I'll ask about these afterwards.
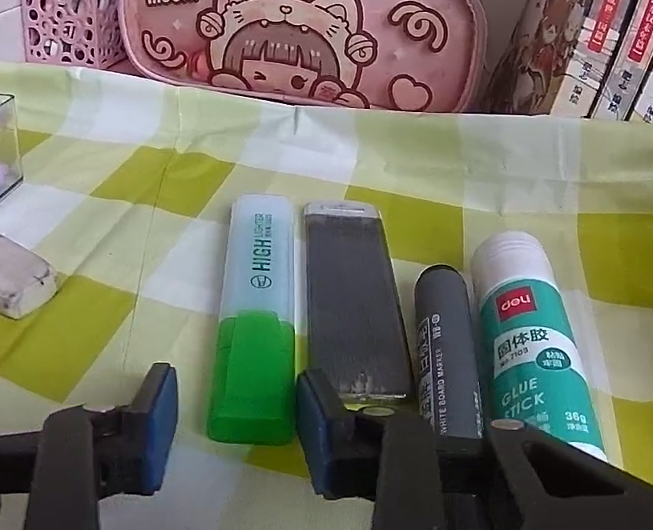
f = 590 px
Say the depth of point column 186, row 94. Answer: 12.1 inches.
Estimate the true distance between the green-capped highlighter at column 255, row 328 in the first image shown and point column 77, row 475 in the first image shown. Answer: 4.3 inches.
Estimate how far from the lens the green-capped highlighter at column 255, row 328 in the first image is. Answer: 7.0 inches.
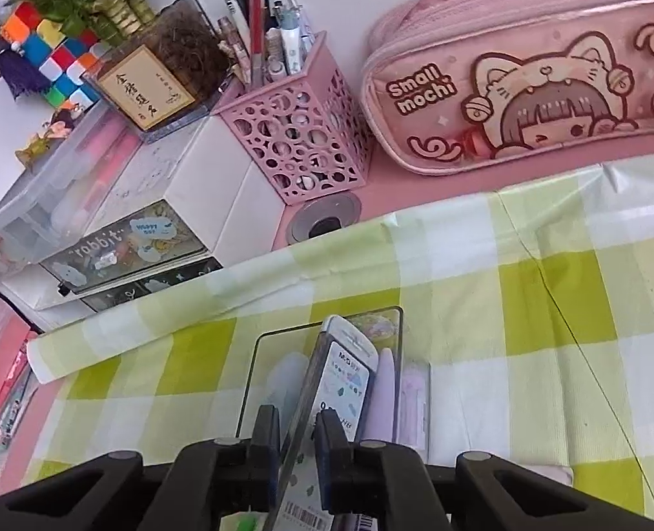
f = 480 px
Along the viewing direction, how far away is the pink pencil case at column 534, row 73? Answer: 9.3 inches.
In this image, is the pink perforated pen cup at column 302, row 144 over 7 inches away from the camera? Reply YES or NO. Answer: YES.
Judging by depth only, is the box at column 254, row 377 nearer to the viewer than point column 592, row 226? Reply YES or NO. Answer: NO.
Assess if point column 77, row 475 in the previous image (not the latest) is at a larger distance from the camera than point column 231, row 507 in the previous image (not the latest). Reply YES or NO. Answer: NO.
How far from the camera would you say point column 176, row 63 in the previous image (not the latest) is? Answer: 13.9 inches.
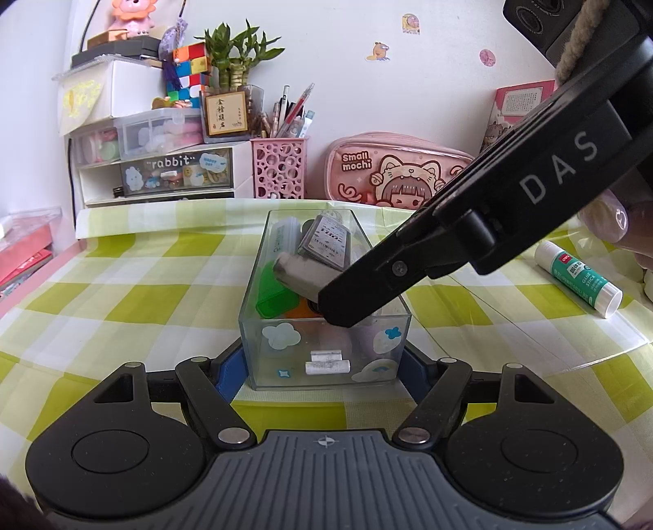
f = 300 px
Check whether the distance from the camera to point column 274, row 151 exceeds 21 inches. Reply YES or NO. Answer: NO.
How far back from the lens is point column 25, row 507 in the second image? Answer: 2.4 inches.
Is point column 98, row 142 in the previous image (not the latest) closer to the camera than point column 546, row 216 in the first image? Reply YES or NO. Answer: NO.
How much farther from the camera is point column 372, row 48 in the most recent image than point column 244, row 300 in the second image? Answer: 2.8 inches.
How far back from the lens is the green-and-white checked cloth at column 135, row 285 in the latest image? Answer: 8.9 inches.
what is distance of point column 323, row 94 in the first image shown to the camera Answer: 13.5 inches.
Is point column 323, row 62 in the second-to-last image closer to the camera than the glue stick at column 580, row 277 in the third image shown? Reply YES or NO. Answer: NO.
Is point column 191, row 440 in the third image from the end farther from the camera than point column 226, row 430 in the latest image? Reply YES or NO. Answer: YES.
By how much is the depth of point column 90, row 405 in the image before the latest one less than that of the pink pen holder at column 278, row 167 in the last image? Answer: 2.7 inches.
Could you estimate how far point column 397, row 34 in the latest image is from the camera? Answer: 14.0 inches.
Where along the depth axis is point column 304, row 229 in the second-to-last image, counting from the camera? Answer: 13.6 inches.
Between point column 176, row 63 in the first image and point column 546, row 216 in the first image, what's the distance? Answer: 9.4 inches.
